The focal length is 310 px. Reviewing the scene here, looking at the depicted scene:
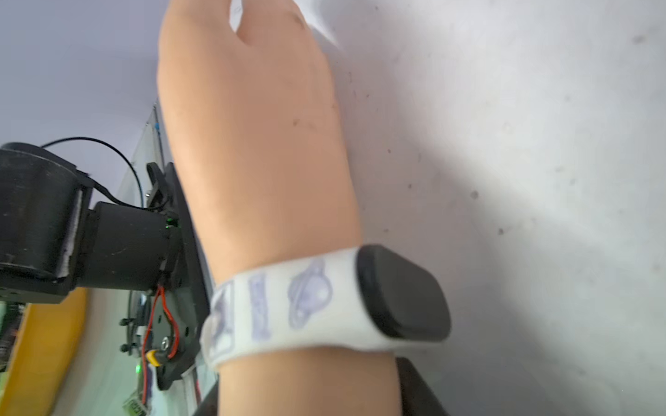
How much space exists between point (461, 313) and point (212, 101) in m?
0.093

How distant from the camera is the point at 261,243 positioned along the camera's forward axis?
0.250 ft

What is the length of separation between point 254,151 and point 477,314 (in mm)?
78

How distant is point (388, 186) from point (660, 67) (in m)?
0.076

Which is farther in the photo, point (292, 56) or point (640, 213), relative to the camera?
point (292, 56)

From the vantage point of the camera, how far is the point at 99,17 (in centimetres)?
39.5

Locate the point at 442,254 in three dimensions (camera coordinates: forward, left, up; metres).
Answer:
(0.104, -0.035, -0.014)

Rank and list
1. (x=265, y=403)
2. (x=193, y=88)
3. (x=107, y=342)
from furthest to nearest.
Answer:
(x=107, y=342) → (x=193, y=88) → (x=265, y=403)

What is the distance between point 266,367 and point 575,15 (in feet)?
0.387

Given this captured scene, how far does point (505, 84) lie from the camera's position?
3.89 inches

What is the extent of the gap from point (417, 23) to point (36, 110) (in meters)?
0.563

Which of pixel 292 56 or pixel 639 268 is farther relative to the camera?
pixel 292 56

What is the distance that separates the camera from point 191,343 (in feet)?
0.671

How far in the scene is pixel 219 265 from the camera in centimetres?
7.9

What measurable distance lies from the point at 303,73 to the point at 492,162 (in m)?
0.064

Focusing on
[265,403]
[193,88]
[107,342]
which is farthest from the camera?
[107,342]

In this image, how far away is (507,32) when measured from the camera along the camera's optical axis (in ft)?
0.334

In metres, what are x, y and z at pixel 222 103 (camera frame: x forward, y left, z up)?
(0.083, 0.030, 0.027)

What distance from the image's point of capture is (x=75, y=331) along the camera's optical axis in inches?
18.45

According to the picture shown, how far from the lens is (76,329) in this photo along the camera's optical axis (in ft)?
1.543

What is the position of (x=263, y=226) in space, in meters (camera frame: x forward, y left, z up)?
(0.077, 0.017, -0.004)

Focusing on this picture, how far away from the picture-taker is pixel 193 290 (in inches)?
8.66

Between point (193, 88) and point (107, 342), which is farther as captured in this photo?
point (107, 342)
